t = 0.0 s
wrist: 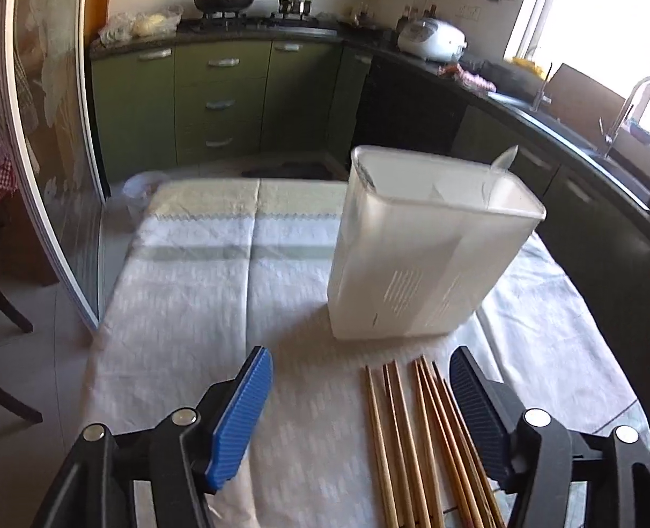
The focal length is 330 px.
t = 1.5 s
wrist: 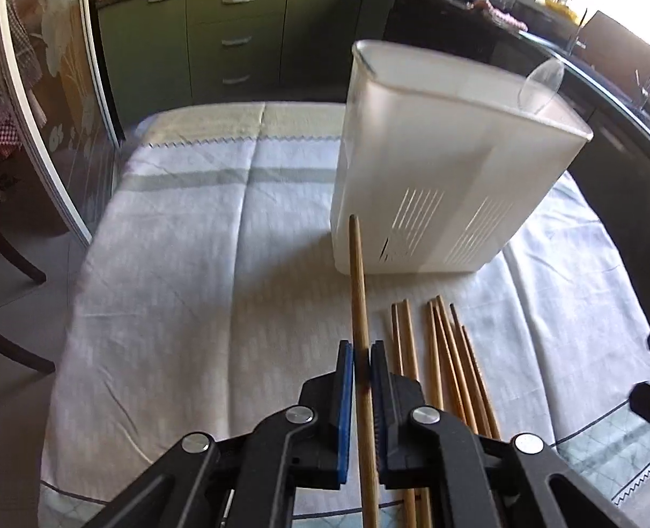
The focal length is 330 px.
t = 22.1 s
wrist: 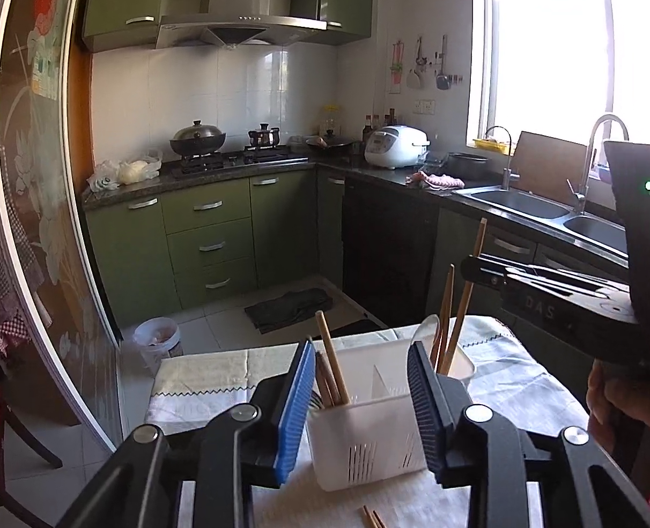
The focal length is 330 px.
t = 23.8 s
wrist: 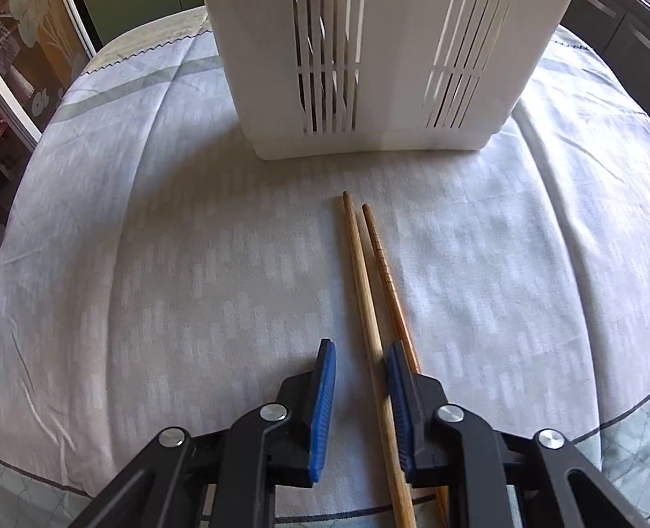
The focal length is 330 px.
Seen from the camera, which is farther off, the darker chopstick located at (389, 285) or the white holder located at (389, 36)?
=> The darker chopstick.
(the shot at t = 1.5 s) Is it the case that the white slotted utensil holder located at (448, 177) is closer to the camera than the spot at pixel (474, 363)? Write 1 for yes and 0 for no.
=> 1
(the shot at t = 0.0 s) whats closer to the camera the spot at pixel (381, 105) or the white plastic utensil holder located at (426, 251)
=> The white plastic utensil holder located at (426, 251).
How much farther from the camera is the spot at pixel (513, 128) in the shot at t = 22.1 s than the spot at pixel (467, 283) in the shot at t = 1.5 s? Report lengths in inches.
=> 44.0 in.
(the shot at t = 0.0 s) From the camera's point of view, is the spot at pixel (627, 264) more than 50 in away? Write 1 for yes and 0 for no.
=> 0
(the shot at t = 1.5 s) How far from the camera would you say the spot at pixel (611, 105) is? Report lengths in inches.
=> ~20.7 in.
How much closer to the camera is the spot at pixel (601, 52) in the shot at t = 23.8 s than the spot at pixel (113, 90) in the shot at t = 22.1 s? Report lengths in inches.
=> 40.2 in.
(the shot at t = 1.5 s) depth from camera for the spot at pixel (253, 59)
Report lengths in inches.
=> ~55.0 in.
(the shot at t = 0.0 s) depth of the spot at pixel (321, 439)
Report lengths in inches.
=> ~8.9 in.
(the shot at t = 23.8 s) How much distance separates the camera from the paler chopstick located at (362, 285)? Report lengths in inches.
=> ~5.3 in.
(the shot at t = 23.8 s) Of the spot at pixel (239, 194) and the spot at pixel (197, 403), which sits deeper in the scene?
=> The spot at pixel (239, 194).
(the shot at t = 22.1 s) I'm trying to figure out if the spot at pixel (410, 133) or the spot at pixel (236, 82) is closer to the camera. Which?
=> The spot at pixel (410, 133).
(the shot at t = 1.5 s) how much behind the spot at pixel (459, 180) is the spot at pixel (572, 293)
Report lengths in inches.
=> ~3.9 in.
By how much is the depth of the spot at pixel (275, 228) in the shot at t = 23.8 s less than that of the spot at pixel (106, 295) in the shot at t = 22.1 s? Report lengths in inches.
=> 51.2 in.
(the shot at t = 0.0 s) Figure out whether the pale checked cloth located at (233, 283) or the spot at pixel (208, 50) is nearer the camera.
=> The pale checked cloth located at (233, 283).
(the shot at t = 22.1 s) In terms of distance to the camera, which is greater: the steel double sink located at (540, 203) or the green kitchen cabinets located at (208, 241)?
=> The green kitchen cabinets.
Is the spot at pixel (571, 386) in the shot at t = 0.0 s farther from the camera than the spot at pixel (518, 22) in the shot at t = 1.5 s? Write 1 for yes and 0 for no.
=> 0
